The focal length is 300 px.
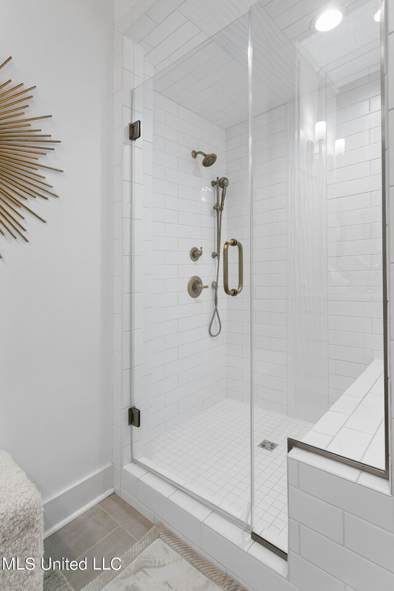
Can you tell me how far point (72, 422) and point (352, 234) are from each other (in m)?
1.46

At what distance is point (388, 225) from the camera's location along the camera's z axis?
0.82m

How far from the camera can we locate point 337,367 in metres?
1.00

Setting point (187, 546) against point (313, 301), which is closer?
point (313, 301)

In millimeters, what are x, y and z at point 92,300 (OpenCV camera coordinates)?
(-535, 27, 1527)

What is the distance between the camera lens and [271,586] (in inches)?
39.7

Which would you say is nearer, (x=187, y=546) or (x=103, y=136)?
(x=187, y=546)

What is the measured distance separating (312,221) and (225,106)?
0.85m

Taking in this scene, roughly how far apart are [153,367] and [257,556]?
955mm

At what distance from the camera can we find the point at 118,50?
1.57 metres

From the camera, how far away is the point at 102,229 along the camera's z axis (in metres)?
1.57

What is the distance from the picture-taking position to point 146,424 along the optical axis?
66.3 inches

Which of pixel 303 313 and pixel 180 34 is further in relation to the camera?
pixel 180 34

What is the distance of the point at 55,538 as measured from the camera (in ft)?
4.35

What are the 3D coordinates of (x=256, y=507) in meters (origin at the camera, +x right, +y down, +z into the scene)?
(0.23, 0.82, 1.16)

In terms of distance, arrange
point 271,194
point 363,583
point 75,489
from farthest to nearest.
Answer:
point 75,489 → point 271,194 → point 363,583

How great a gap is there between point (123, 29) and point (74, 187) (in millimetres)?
881

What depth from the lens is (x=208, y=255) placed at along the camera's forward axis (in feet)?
5.33

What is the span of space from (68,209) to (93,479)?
1.35 m

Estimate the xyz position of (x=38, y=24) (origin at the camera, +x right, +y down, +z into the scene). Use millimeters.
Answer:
(-682, -1164, 1289)

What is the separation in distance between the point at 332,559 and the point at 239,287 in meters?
0.96

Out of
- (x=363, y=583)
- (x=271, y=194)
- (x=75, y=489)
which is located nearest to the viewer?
(x=363, y=583)

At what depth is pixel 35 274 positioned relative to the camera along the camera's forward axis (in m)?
1.31
